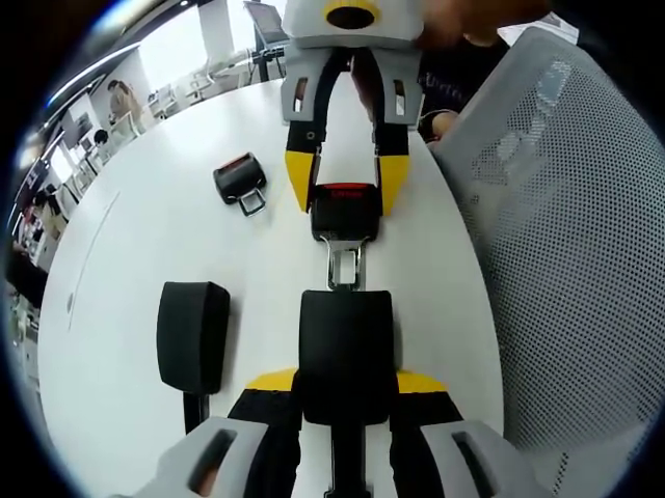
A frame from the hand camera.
What distance is pixel (178, 225) from the camera at? Reply in plain English.
=> 7.0 inches.
What distance is pixel (189, 338) from the camera at? Reply in plain English.
=> 4.0 inches.
What distance is pixel (257, 148) from the camera at? Reply in plain English.
=> 9.1 inches.
